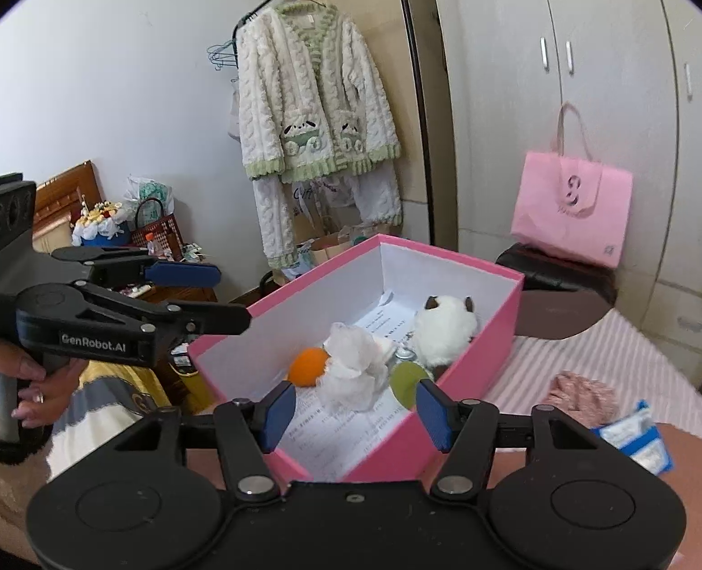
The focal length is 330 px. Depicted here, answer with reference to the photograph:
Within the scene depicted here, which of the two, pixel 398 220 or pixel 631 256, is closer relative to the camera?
pixel 631 256

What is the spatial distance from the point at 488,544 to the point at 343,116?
119.9 centimetres

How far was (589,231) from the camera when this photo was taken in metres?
0.69

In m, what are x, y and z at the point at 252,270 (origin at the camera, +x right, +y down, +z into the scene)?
(-0.519, -0.082, 1.743)

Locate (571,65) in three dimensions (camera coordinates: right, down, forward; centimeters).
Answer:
(57.9, -60.5, 61.3)

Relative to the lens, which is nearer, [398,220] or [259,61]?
[259,61]

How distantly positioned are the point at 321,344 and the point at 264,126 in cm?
77.3

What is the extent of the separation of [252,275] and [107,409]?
3.741 ft

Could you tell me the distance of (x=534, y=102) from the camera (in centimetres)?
74.4

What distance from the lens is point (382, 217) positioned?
4.452 feet

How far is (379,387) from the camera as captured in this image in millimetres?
352

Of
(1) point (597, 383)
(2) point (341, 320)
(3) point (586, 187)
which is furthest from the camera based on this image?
(3) point (586, 187)

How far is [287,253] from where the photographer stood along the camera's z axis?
1.17 m

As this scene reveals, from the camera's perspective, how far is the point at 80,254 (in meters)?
0.19

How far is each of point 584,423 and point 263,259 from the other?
1.71 metres

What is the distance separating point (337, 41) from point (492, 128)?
60.6cm

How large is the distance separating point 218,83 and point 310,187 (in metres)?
0.71

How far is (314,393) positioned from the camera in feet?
1.19

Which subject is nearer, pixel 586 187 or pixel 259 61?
pixel 586 187

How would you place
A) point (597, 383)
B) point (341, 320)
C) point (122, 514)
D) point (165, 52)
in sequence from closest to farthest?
point (122, 514) → point (597, 383) → point (341, 320) → point (165, 52)

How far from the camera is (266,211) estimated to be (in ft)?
3.60

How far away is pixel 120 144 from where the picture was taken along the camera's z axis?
111.1cm

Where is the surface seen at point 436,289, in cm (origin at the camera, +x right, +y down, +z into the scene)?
(10.7, 0.5, 41.4)
